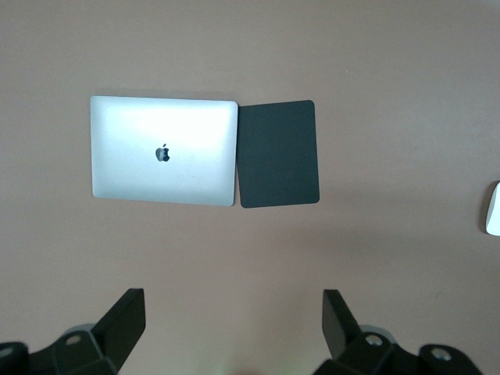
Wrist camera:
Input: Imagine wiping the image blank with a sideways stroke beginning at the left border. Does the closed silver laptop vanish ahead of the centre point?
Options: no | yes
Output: yes
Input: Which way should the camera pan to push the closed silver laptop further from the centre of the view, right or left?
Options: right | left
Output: right
